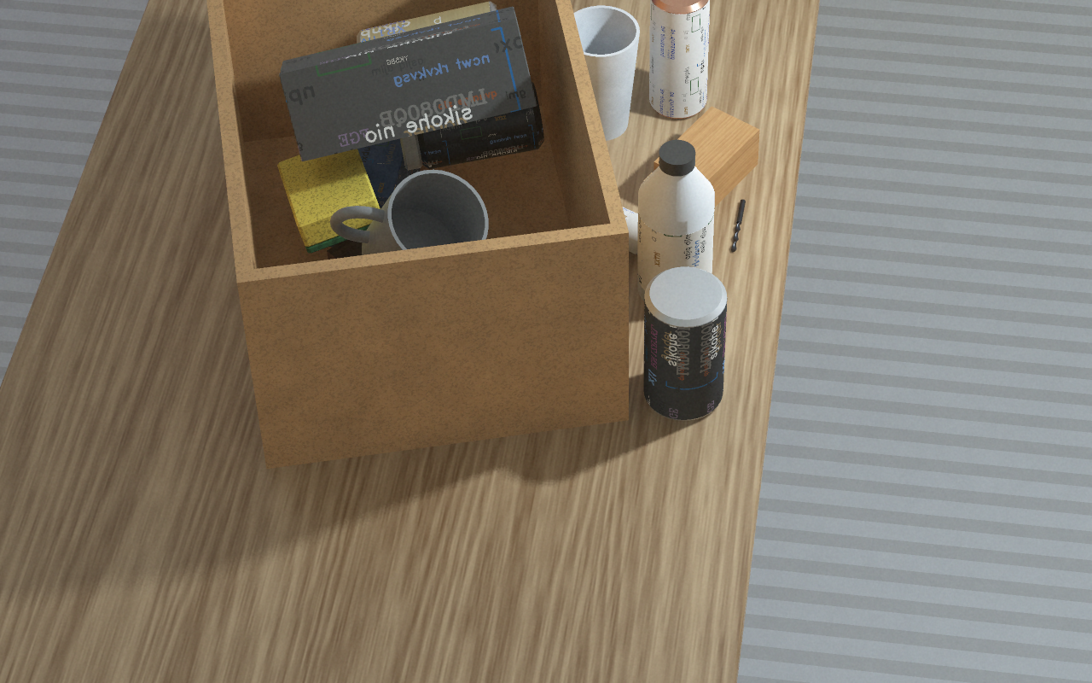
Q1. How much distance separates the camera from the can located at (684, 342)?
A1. 2.08 meters

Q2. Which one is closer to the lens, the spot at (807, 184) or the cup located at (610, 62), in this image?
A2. The cup located at (610, 62)

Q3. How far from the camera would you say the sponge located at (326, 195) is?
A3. 2.19 meters

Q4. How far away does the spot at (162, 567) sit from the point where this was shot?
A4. 2.07 meters

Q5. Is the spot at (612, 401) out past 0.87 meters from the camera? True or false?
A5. True

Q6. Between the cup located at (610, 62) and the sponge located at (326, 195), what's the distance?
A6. 0.30 meters

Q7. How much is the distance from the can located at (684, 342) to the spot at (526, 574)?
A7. 0.22 meters

